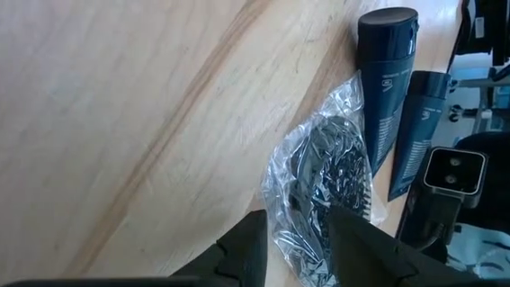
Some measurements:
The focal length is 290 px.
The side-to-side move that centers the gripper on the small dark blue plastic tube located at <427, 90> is 112 mm to the right.
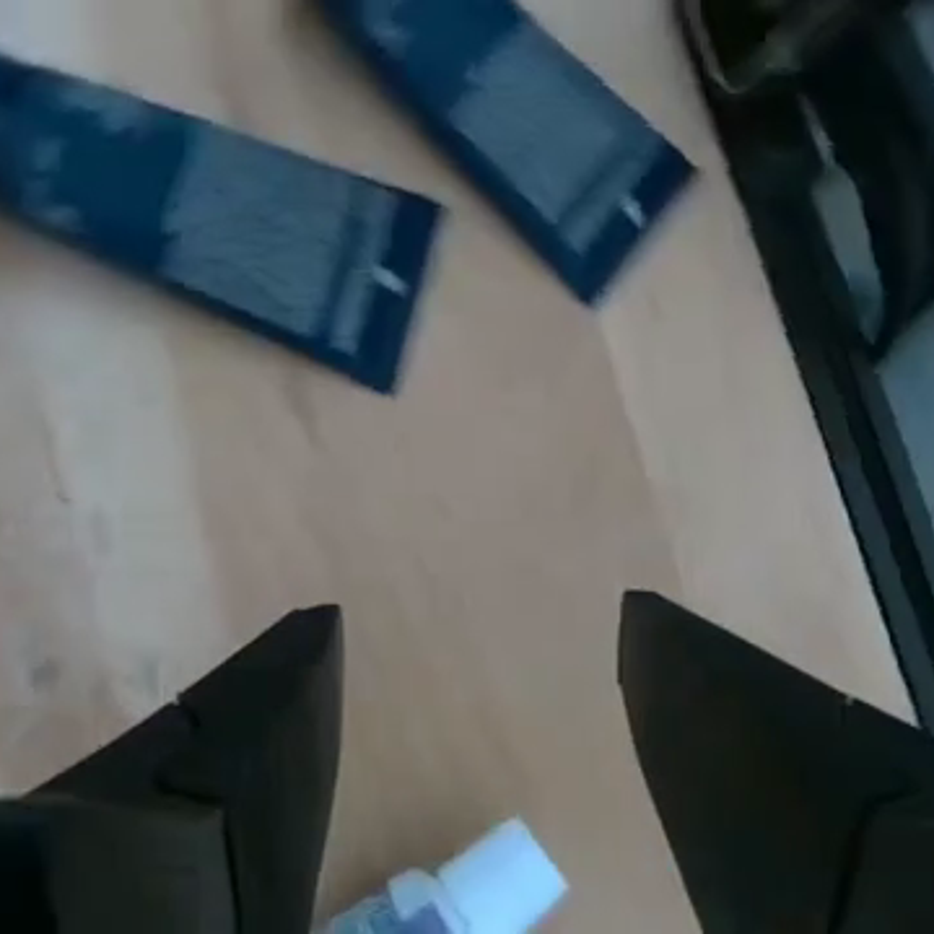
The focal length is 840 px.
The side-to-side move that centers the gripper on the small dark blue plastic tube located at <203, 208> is 47 mm to the left.
